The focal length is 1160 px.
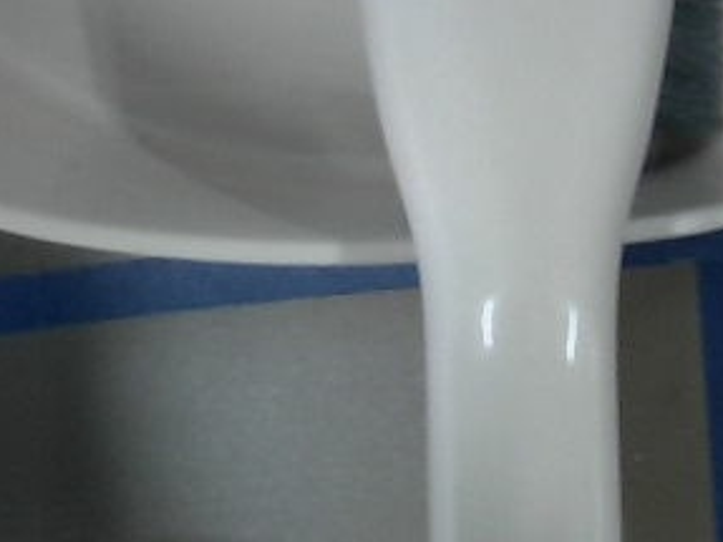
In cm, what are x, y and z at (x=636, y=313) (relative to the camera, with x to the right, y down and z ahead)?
(4.6, 0.7, 19.1)

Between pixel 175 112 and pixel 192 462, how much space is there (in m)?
0.062

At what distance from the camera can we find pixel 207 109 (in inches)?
7.54

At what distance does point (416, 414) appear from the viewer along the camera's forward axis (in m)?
0.200

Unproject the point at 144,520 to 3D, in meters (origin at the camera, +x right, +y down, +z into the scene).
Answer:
(-0.039, 0.045, 0.213)

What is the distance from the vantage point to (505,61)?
0.133m

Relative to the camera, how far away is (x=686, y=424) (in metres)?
0.192

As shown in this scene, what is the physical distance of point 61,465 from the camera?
214 mm

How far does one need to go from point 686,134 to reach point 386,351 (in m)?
0.061

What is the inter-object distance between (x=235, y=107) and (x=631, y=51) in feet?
0.249

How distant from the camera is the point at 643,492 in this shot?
0.640 feet

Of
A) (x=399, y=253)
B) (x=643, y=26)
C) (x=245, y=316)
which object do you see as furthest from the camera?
(x=245, y=316)

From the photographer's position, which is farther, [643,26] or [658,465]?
[658,465]

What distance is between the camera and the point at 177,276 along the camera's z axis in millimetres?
205

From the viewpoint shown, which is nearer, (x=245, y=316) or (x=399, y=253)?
(x=399, y=253)

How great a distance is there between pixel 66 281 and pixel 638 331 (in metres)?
0.099

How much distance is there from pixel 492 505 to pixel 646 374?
69 millimetres

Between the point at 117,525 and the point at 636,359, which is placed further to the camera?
the point at 117,525

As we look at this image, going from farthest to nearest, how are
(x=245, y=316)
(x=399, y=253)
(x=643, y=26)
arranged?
1. (x=245, y=316)
2. (x=399, y=253)
3. (x=643, y=26)

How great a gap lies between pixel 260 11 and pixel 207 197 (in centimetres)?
3.0

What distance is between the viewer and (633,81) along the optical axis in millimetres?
135

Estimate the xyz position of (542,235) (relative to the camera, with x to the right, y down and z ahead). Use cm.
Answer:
(2.1, -0.4, 13.2)

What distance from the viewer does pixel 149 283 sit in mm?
206
